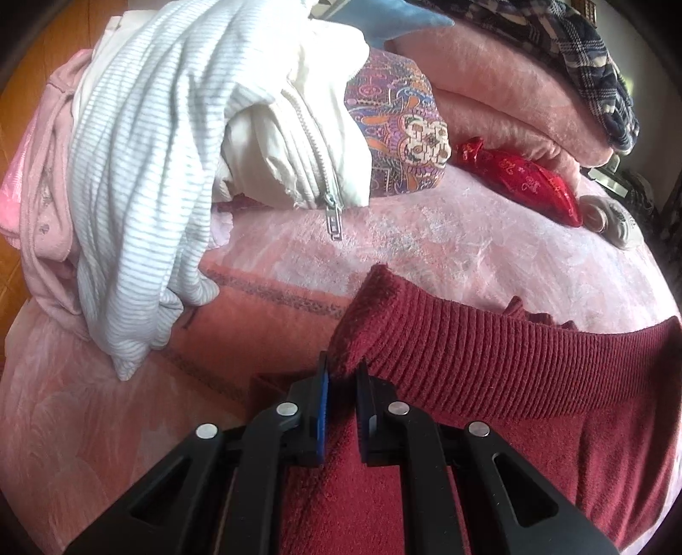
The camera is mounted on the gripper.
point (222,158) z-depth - 18.4 centimetres
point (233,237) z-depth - 32.1 centimetres
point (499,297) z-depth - 26.1 centimetres
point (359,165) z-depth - 21.1 centimetres
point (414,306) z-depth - 14.8 centimetres
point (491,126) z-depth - 41.8 centimetres
